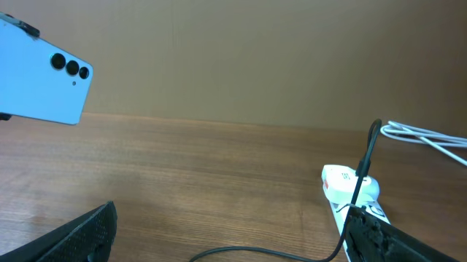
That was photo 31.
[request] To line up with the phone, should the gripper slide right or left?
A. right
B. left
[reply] B
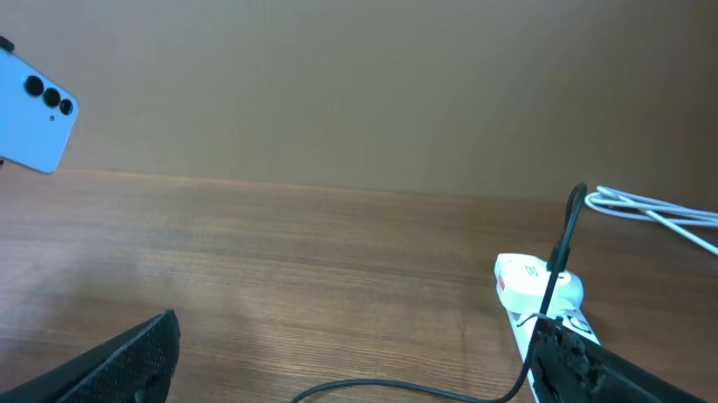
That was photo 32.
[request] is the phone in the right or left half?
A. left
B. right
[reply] A
